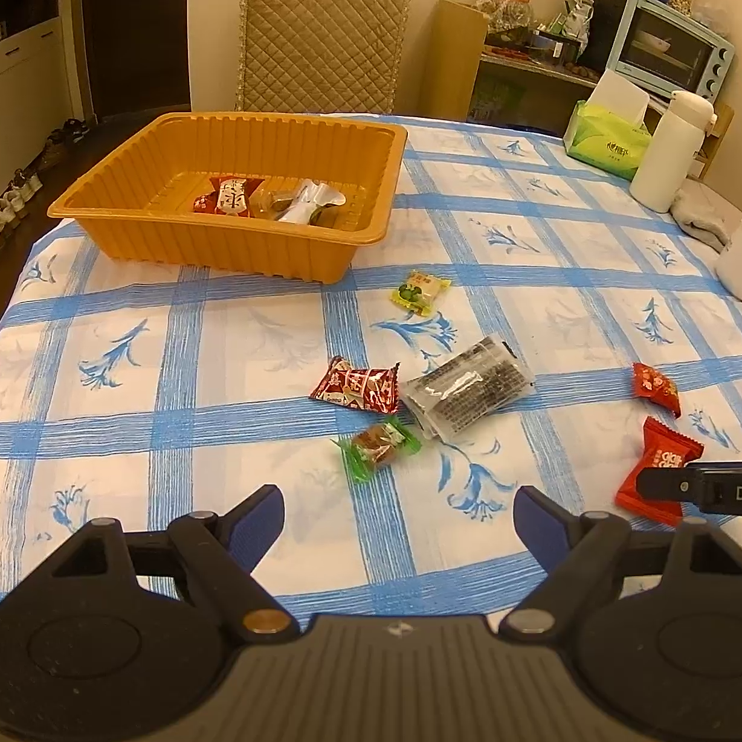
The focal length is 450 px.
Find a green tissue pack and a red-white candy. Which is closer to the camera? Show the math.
Green tissue pack: pixel (606, 139), depth: about 54.9 cm
Red-white candy: pixel (358, 387), depth: about 26.6 cm
Depths: 26.6 < 54.9
Closer to the camera: red-white candy
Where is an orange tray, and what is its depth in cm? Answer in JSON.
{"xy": [127, 232], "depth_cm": 28.7}
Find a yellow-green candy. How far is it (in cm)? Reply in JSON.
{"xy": [420, 292], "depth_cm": 32.4}
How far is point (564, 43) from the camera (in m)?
0.91
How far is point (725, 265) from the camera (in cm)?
43.6
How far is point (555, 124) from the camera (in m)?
1.34
